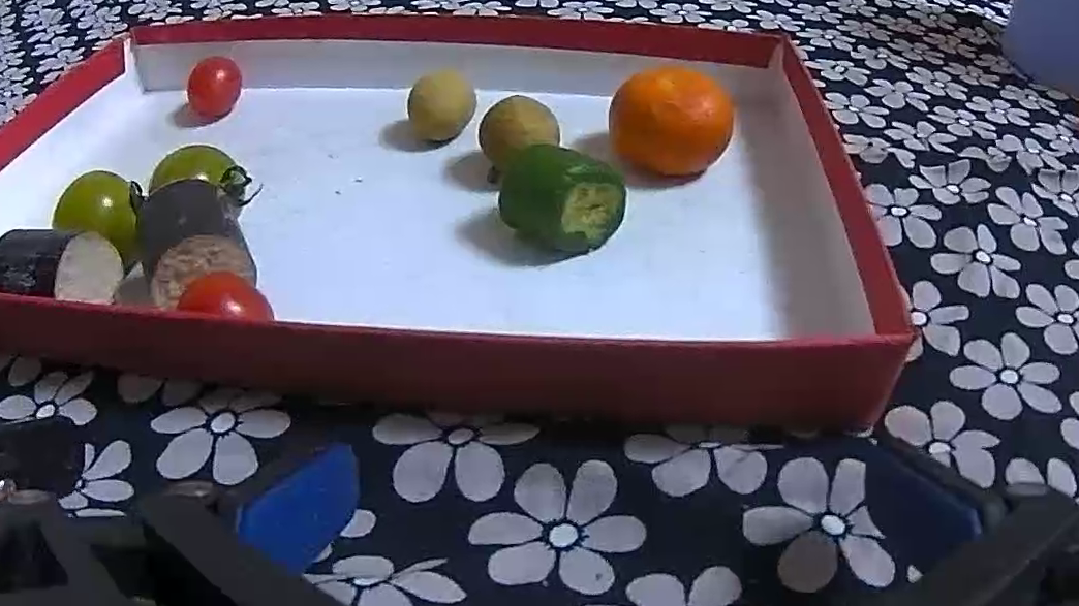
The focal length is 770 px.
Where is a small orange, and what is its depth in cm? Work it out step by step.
Position in the image: (672, 116)
Endpoints: (612, 100), (730, 139)
Size in the image = √((730 - 612)² + (139 - 100)²) = 124 px
Physical size ≈ 4.4 cm
Depth = focal length × physical size / size in the image = 770 × 4.4 / 124 = 27.3 cm
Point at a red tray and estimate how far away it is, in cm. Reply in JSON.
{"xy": [746, 293], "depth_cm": 23.3}
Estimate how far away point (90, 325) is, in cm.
16.7
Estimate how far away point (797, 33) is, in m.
0.449
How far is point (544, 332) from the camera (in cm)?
21.3
